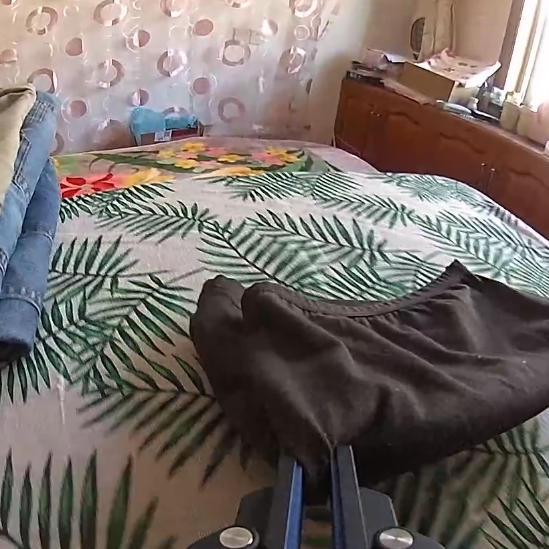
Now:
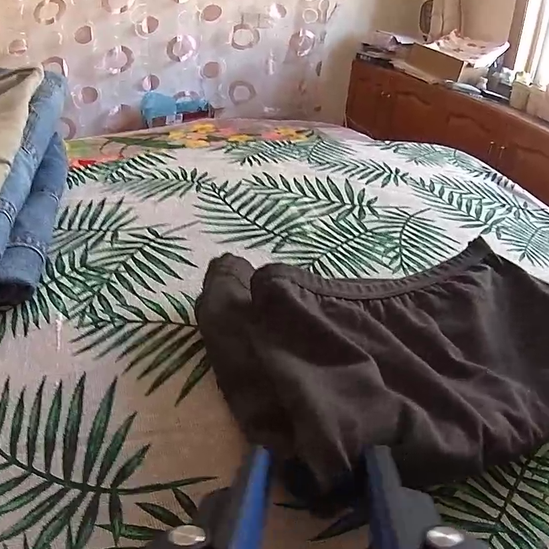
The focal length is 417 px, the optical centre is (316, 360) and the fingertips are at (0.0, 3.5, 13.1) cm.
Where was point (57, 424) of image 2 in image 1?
[70, 510]
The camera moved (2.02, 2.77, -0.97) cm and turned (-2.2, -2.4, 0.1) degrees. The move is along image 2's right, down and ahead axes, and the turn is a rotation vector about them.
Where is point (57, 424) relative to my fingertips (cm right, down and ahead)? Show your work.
Same point in image 1: (70, 510)
Lens distortion: too large to triangulate
Depth: about 15.7 cm
Right of the camera: about -11.5 cm
Down from the camera: about 2.8 cm
From the fingertips = (right, down, depth) - fingertips = (-11.5, 2.8, 15.7) - (0.0, 3.5, 13.1) = (-11.5, -0.7, 2.6) cm
If I closed now, would that point be between the fingertips? no
